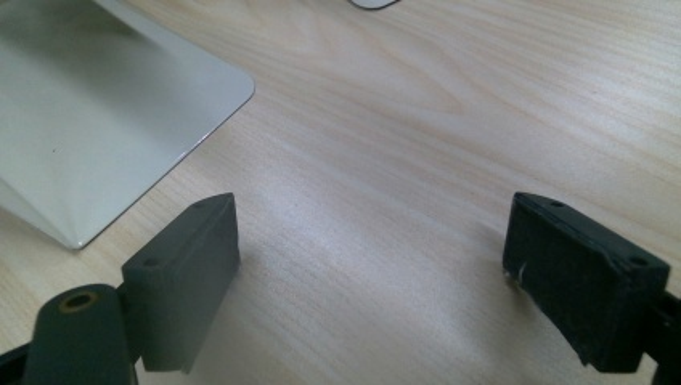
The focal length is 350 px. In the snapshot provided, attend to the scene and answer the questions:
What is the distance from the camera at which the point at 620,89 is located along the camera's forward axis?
13.6 centimetres

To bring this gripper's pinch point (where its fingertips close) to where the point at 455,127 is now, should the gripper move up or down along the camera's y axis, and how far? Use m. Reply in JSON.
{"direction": "up", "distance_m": 0.030}

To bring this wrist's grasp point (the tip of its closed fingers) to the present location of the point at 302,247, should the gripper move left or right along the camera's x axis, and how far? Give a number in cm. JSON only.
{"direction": "left", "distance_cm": 2.0}

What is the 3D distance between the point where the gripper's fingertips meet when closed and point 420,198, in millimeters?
18

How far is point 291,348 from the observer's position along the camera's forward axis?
9.3cm

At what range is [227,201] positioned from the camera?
8.6 cm

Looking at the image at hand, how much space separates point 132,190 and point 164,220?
17 mm

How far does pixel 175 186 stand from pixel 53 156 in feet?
0.157

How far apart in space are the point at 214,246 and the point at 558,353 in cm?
9.2

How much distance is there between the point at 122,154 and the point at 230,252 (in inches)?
2.63

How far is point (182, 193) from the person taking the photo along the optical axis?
0.116 metres

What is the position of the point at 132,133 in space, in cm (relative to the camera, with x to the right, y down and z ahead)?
(-7.6, -2.1, 12.7)

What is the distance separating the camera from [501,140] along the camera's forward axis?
12.5 cm

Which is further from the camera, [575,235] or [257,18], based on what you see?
[257,18]

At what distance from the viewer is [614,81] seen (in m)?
0.138

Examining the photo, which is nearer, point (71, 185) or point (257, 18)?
point (71, 185)

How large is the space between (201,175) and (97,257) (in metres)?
0.039

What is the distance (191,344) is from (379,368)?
48 mm

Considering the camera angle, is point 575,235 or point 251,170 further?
point 251,170

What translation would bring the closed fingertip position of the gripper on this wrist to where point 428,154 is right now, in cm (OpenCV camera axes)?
(2.2, -2.0, 1.0)

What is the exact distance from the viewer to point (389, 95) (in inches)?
5.35

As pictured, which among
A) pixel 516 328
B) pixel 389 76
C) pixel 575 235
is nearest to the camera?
pixel 575 235

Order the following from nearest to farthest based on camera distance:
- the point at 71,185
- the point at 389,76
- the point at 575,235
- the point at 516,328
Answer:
the point at 575,235, the point at 516,328, the point at 71,185, the point at 389,76

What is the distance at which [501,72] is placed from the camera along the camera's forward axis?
0.141 m

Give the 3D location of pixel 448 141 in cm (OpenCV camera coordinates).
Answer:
(3.9, -1.8, 12.5)

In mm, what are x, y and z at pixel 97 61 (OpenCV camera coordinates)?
(-102, -55, 146)

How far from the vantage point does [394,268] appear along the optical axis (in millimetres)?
103
